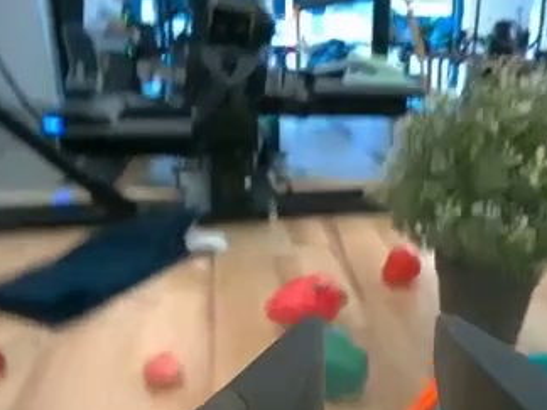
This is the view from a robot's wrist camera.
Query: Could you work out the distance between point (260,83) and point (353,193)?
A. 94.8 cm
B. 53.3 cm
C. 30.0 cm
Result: C
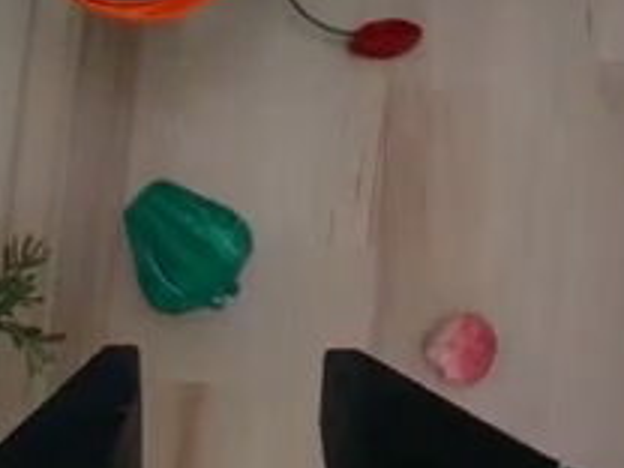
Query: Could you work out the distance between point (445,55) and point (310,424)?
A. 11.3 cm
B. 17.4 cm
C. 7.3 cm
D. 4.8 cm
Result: B
